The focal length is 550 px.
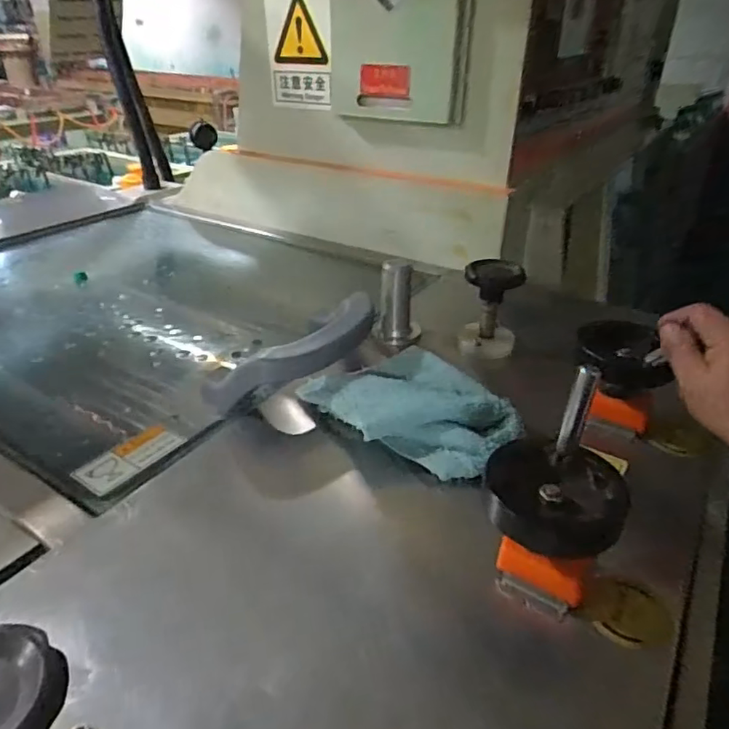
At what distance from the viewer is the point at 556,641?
1.257 ft

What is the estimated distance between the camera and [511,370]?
731 millimetres

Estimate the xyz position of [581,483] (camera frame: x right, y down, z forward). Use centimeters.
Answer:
(15.9, 8.7, 40.2)

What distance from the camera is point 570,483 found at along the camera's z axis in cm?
40.7

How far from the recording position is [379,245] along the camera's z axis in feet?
3.385

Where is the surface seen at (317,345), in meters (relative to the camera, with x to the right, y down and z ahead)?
(-0.052, -0.021, 0.609)

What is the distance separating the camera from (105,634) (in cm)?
38.3

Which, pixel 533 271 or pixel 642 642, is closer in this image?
pixel 642 642

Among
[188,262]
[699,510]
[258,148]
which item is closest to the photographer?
[699,510]

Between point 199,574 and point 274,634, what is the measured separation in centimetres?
8.7

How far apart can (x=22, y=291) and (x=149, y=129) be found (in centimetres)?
74.2

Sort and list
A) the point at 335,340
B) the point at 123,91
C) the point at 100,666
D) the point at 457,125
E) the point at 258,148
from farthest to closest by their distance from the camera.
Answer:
the point at 123,91 > the point at 258,148 > the point at 457,125 > the point at 335,340 > the point at 100,666

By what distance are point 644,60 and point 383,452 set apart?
1843 millimetres

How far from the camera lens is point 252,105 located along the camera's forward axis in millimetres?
1113

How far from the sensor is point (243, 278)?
3.357ft

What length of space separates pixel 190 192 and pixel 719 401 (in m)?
1.212

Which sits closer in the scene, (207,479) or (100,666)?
(100,666)

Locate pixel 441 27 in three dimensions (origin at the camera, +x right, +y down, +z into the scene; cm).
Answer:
(11.6, -50.9, 83.9)

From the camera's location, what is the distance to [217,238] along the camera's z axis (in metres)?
1.122

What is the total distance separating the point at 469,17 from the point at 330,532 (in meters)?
0.765

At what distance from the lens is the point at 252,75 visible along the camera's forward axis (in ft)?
3.555

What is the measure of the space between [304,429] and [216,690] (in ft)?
0.893

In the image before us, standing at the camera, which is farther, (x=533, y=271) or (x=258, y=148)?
(x=258, y=148)
